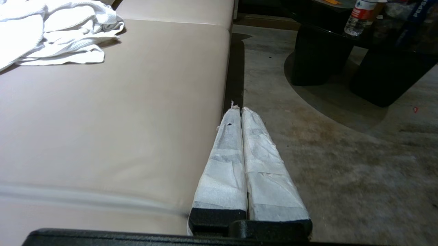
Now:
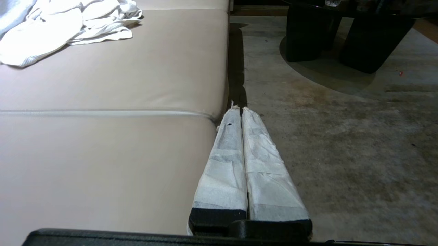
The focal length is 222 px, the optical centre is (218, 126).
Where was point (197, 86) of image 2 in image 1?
[178, 153]
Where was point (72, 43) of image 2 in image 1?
[21, 63]
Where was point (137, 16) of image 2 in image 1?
[117, 29]
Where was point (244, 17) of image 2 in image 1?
[247, 28]
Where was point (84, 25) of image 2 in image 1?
[44, 38]
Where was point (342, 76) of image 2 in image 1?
[352, 107]
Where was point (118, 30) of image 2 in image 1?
[87, 50]
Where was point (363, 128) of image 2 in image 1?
[376, 178]
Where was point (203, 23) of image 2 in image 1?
[198, 45]
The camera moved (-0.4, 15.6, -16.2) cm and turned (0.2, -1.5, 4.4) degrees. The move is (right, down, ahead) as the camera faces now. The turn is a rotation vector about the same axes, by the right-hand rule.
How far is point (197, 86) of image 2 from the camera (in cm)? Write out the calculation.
In image 1: (178, 153)
Lens distortion: small
With the camera's turn undone = (178, 153) rotated by (-0.2, 1.5, -4.4) degrees = (186, 156)
Disparity in y = 156 - 86 = 70 px
Pixels from centre = 156 - 126 = 30 px
Depth = (focal length × move down - pixels from centre × move ahead) / disparity = (222 × 15.6 - 30 × (-16.2)) / 70 = (3463.2 - (-486)) / 70 = 3949.2 / 70 = 56.4 cm
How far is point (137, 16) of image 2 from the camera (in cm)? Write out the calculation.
In image 1: (117, 29)
Lens distortion: small
With the camera's turn undone = (117, 29) rotated by (-0.2, 1.5, -4.4) degrees = (117, 39)
Disparity in y = 39 - 16 = 23 px
Pixels from centre = 39 - 126 = -87 px
Depth = (focal length × move down - pixels from centre × move ahead) / disparity = (222 × 15.6 - (-87) × (-16.2)) / 23 = (3463.2 - 1409.4) / 23 = 2053.8 / 23 = 89.3 cm
